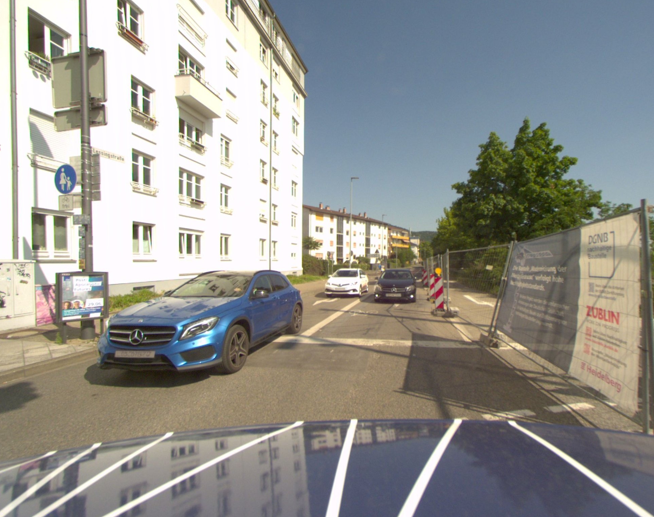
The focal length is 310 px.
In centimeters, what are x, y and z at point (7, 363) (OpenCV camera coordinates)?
(-527, 176, 559)

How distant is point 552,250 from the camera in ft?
12.8

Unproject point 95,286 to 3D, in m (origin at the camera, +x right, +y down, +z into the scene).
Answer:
(-4.44, 0.55, 6.37)

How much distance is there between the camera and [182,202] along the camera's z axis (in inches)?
606

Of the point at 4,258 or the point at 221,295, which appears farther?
the point at 4,258

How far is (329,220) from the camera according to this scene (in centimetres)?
6940

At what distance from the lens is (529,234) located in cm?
1724

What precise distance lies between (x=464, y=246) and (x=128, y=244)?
2846cm

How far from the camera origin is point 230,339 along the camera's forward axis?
450cm

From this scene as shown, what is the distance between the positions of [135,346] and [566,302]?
524 centimetres

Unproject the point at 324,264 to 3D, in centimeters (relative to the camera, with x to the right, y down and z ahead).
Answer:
(-11, 66, 3385)

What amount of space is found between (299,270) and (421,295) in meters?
14.3

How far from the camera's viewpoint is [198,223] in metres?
16.2

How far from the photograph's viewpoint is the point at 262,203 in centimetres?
2260

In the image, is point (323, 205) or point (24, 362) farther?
point (323, 205)

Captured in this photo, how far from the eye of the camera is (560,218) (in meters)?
16.3

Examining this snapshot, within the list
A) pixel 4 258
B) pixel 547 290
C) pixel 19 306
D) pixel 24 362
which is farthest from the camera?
pixel 4 258

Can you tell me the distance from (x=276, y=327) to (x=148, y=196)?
10.6 m

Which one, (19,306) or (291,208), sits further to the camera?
(291,208)

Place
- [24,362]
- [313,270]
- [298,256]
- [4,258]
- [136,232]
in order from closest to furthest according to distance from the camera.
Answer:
[24,362] → [4,258] → [136,232] → [298,256] → [313,270]

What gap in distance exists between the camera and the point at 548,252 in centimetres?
409

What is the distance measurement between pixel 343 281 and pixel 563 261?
11.8 metres

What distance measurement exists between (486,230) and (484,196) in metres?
2.69
